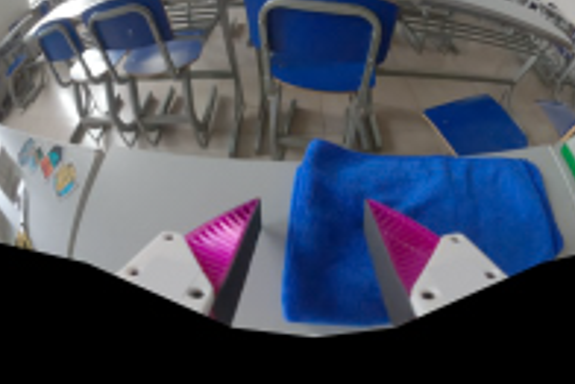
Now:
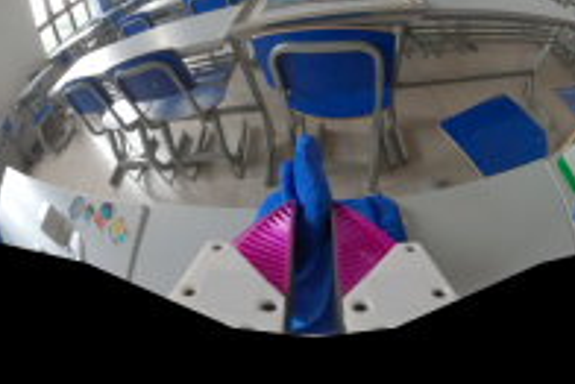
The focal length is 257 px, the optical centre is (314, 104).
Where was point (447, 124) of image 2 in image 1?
[431, 113]
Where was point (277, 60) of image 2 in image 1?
[267, 15]
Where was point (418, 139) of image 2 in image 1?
[391, 128]
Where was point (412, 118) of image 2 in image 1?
[386, 107]
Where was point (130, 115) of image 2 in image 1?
[99, 67]
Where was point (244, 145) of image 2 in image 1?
[212, 112]
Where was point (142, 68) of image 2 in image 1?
[119, 12]
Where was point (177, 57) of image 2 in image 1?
[159, 2]
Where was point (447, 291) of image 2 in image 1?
on the gripper
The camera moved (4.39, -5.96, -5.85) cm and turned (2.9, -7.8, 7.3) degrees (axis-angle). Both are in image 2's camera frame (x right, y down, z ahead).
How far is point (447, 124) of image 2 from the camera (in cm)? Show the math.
Match in image 1: (431, 113)
Lens distortion: too large to triangulate
Depth ≈ 79.9 cm
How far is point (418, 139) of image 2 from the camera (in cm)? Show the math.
Match in image 1: (391, 128)
Lens distortion: too large to triangulate
Depth ≈ 135.2 cm
